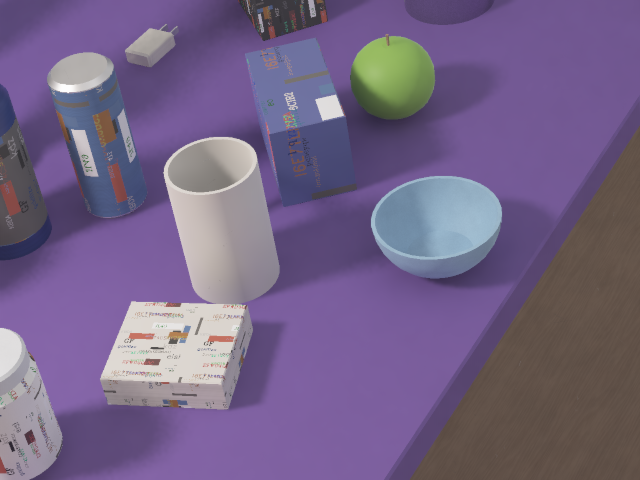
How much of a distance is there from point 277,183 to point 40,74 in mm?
327

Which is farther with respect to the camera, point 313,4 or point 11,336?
point 313,4

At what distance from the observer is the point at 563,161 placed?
3.993 ft

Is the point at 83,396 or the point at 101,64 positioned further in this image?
the point at 101,64

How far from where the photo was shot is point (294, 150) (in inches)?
46.78

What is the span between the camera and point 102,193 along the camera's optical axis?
1.220 metres

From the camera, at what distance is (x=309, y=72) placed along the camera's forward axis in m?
1.231

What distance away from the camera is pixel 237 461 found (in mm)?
1017

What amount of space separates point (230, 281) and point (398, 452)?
0.667ft

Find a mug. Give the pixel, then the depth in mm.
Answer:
(222,219), 1087 mm

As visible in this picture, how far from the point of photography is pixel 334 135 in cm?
118.7

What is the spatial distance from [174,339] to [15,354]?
0.439ft

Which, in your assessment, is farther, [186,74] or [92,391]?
[186,74]

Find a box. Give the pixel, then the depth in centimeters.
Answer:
[301, 122], 117.9 centimeters

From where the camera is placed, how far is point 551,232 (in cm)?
115.5

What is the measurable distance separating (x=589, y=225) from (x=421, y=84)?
1.394 meters

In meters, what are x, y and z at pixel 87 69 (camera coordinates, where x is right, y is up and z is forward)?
(-0.181, 0.133, 1.171)

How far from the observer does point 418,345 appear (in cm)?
107.8

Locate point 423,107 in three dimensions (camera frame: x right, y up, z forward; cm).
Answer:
(9.0, 11.5, 130.1)
